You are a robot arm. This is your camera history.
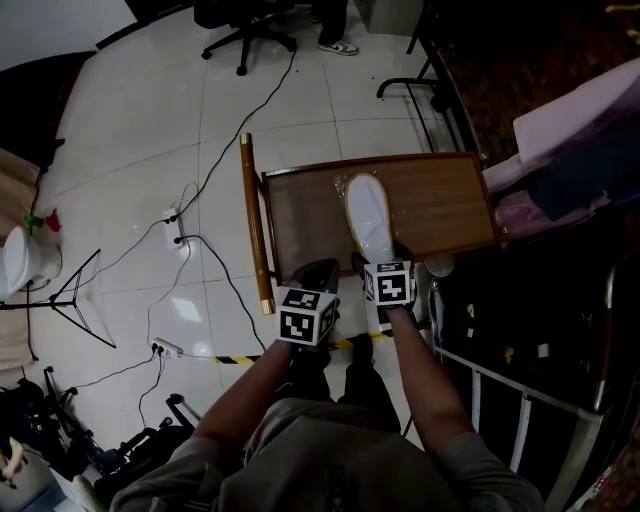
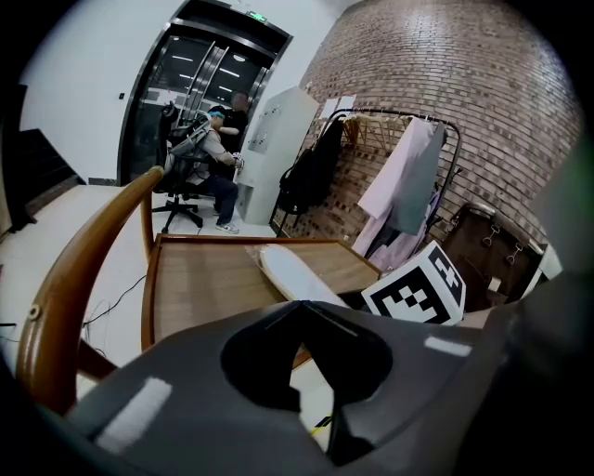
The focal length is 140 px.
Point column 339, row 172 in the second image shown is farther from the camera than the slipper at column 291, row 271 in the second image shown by 0.96 meters.
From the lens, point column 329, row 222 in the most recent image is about 1.33 meters away.
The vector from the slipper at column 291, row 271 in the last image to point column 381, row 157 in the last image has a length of 1.17 meters.
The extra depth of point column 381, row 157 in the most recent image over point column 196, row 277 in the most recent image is 0.73 meters.
